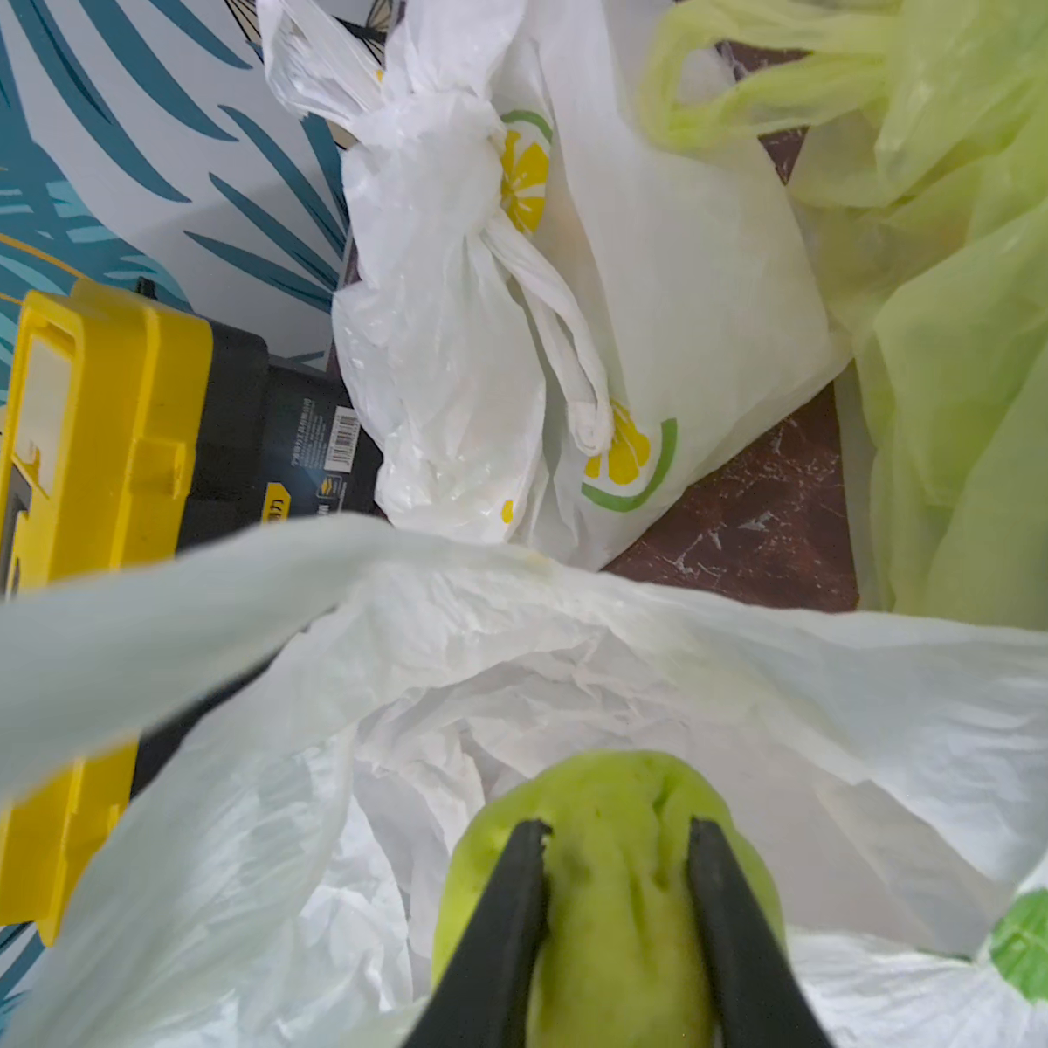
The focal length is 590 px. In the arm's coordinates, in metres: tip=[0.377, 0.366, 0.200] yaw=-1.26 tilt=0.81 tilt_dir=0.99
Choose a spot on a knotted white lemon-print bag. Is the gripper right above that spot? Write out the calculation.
Knotted white lemon-print bag: pixel (561, 316)
Going straight down, the gripper lands at: (616, 852)
Offset right in the picture: about -0.086 m
Offset up in the picture: about 0.142 m
Picture right, in the arm's axes = (cos(yaw), sin(yaw)) = (cos(-1.26), sin(-1.26)) = (0.306, -0.952)
Picture up, in the arm's axes = (-sin(yaw), cos(yaw)) = (0.952, 0.306)
Move = offset right * picture right + offset up * picture up = -0.086 * (0.306, -0.952) + 0.142 * (0.952, 0.306) = (0.109, 0.125) m
Target = tip + move = (0.377, 0.366) + (0.109, 0.125) = (0.486, 0.491) m
Length of the move = sqrt(0.109^2 + 0.125^2) = 0.166 m
Lined up (within 0.02 m)? 0.166 >= 0.02, so no
